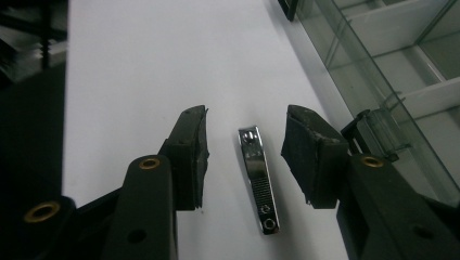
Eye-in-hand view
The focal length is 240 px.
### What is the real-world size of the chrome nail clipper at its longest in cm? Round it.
6

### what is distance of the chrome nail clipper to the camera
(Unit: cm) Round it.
12

